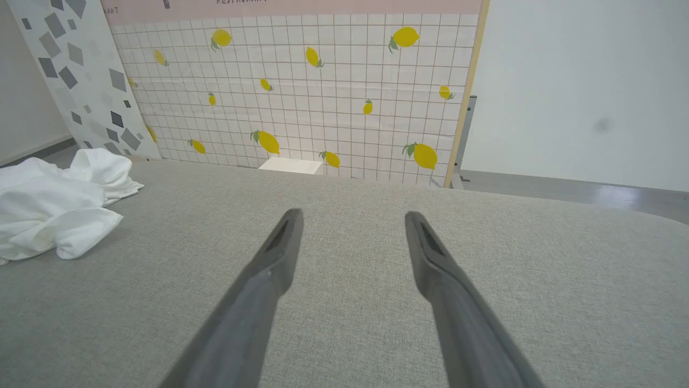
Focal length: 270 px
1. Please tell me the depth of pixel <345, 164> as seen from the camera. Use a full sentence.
The z-distance from the camera to pixel <345, 164> is 100.7 cm.
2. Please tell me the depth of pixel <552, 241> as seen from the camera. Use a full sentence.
The z-distance from the camera to pixel <552, 241> is 31.6 cm.
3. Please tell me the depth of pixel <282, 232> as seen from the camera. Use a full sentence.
The z-distance from the camera to pixel <282, 232> is 9.5 cm.
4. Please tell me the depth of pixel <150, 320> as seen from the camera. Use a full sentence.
The z-distance from the camera to pixel <150, 320> is 23.2 cm.
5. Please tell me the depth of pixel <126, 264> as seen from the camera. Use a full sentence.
The z-distance from the camera to pixel <126, 264> is 28.6 cm.
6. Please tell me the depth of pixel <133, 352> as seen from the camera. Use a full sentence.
The z-distance from the camera to pixel <133, 352> is 21.0 cm.
